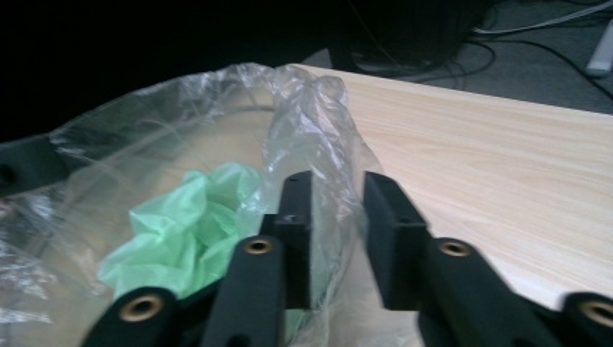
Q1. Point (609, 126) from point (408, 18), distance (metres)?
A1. I get 1.243 metres.

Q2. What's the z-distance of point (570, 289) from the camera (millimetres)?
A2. 218 millimetres from the camera.

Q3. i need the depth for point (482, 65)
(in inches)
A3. Maybe 58.1 inches.

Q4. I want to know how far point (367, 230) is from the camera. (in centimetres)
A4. Maybe 9.5 centimetres.

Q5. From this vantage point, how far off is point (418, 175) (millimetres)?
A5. Approximately 318 millimetres.

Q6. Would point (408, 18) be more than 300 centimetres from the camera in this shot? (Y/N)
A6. N.

